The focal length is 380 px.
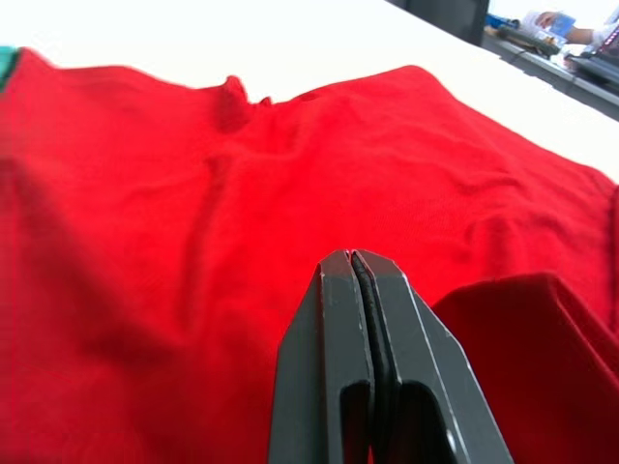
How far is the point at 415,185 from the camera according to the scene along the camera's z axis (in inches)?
9.62

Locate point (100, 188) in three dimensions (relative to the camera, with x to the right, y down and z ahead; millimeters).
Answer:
(-94, -19, 169)

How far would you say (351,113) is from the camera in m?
0.302

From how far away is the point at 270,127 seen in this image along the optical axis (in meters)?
0.253

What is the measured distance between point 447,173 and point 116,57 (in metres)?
0.251

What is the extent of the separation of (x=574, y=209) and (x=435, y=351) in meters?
0.292

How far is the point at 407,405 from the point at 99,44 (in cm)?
32.5

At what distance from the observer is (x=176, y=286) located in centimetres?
13.9

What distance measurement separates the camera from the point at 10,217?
0.141 metres

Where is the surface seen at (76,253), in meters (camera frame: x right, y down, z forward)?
(-0.083, 0.008, 0.134)

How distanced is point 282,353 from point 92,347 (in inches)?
3.62

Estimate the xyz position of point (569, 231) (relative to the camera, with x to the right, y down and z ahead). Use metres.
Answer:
(0.174, 0.000, 0.253)

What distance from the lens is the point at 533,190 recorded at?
0.933ft

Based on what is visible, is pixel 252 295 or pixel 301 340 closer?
pixel 301 340

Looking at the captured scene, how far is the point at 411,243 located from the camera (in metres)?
0.203

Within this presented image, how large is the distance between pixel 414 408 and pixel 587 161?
0.432 m

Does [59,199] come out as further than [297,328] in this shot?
Yes

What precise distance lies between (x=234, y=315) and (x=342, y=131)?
0.180m

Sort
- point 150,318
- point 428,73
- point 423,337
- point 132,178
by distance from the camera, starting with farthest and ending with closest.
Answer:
1. point 428,73
2. point 132,178
3. point 150,318
4. point 423,337

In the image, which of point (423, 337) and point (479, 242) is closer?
point (423, 337)

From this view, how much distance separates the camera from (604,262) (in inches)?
9.55

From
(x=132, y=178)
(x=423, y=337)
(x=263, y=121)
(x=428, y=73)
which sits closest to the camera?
(x=423, y=337)

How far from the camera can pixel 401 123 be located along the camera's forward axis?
0.314 metres
